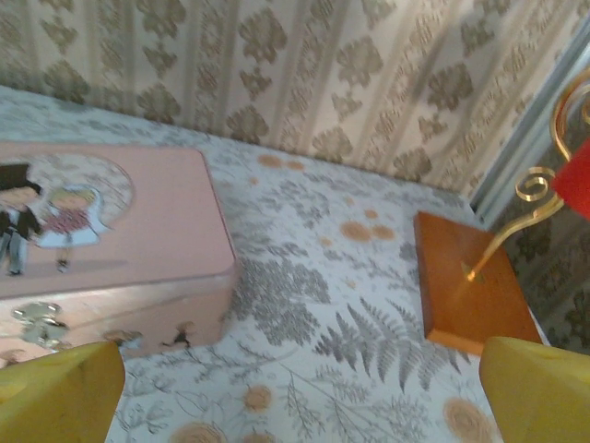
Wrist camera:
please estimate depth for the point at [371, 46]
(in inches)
19.8 in

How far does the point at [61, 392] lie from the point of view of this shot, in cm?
7.2 cm

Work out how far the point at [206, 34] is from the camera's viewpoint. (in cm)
50.1 cm

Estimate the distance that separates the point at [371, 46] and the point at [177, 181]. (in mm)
351 mm

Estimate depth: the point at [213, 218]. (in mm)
288 mm

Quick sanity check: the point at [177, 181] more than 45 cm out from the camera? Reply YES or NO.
NO

